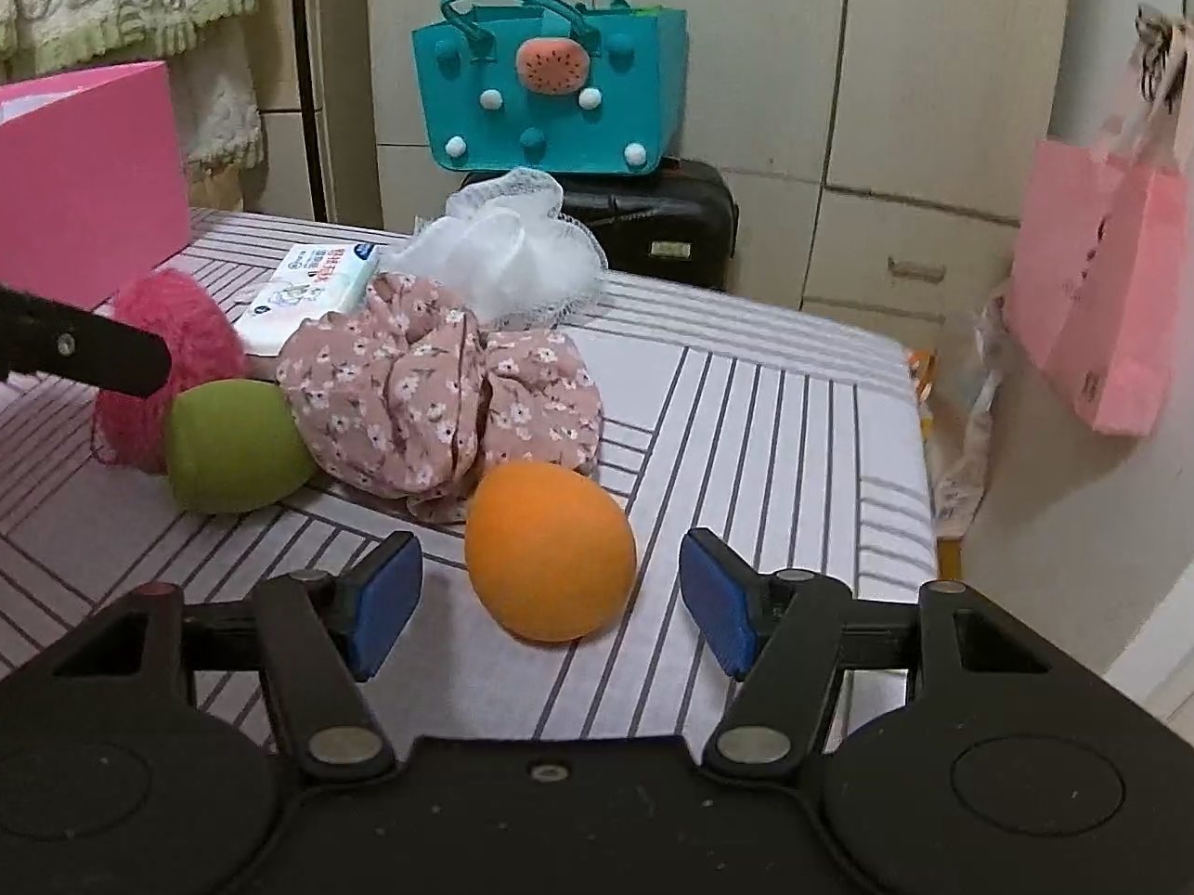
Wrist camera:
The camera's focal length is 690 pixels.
- open gripper how much for the orange ball?
- 3.7 cm.
- what is distance of the floral cloth to the camera
- 18.0 cm.
